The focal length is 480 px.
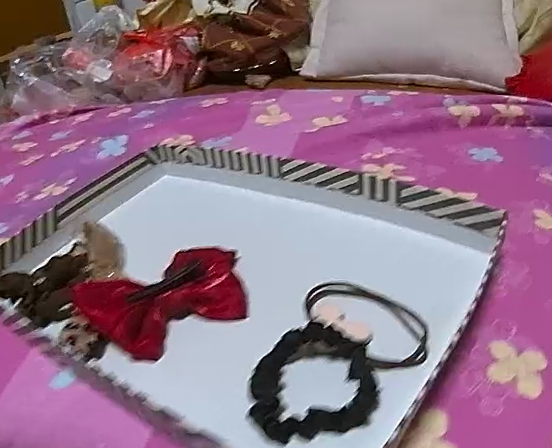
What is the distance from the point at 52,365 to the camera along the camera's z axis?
0.265m

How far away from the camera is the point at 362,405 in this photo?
0.203 metres

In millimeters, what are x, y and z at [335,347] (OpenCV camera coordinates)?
(30, 62, 235)

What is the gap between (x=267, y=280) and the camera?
307mm

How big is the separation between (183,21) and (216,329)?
916 millimetres

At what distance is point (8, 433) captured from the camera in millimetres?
222

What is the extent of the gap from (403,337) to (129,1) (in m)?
1.208

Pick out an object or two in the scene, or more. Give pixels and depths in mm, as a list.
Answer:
- striped-rim white tray (392, 192): 335 mm
- black scrunchie (311, 385): 229 mm
- brown scrunchie (36, 286): 298 mm
- red bow clip (164, 300): 275 mm
- pink charm (349, 324): 259 mm

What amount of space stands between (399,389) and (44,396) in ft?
0.663

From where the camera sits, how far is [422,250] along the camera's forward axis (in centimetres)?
31.7

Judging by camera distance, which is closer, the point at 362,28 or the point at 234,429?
the point at 234,429

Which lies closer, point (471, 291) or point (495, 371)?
point (495, 371)

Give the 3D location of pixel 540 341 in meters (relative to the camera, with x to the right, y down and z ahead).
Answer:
(0.154, 0.057, 0.240)

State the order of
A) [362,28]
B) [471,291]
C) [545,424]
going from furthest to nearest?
[362,28] > [471,291] > [545,424]

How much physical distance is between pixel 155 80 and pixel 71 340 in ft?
2.328

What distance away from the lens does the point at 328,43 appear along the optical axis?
2.876 feet

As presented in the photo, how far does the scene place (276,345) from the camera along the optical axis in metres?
0.242

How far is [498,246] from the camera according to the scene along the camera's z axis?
0.267 meters
